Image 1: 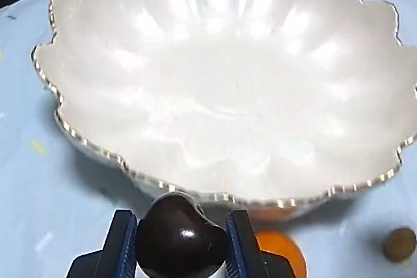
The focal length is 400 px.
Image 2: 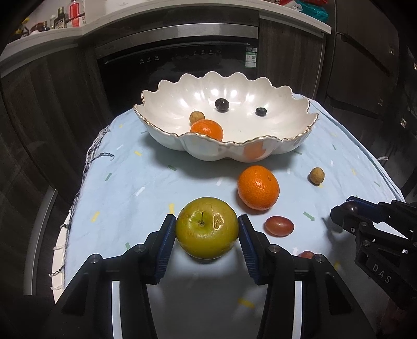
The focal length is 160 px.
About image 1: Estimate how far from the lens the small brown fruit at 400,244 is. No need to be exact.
21 cm.
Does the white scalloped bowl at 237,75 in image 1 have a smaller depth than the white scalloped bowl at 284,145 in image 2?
No.
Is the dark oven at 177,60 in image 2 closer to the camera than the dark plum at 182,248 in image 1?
No.
